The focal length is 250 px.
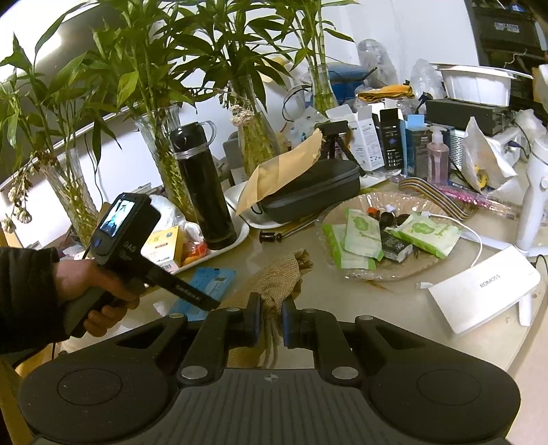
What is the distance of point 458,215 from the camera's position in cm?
36.8

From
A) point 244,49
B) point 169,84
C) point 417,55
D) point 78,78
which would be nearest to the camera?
point 78,78

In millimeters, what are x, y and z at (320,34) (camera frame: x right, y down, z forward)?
(145, -590, 559)

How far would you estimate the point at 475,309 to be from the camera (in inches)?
8.51

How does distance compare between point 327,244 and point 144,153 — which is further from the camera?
point 144,153

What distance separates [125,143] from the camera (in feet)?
3.039

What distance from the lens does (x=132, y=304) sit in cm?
28.4

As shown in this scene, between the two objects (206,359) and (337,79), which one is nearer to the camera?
(206,359)

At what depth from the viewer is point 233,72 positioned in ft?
1.704

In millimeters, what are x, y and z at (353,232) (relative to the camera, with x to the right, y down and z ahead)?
(120, -9, 357)

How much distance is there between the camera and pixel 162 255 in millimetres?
458

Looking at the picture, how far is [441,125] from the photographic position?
50.2 centimetres

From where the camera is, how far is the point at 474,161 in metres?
0.390

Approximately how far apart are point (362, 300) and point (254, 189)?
0.277 metres

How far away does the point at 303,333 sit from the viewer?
8.9 cm

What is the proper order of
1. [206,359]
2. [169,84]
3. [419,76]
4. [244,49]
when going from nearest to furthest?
[206,359]
[169,84]
[244,49]
[419,76]

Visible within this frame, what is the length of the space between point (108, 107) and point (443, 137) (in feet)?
2.486

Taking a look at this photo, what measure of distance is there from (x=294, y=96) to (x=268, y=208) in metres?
0.873

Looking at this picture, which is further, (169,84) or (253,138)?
(253,138)

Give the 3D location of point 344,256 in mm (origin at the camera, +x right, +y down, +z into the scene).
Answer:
(104, 25, 352)

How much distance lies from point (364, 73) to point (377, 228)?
1.032 m

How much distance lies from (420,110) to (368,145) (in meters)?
0.217

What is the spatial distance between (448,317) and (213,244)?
0.414 metres
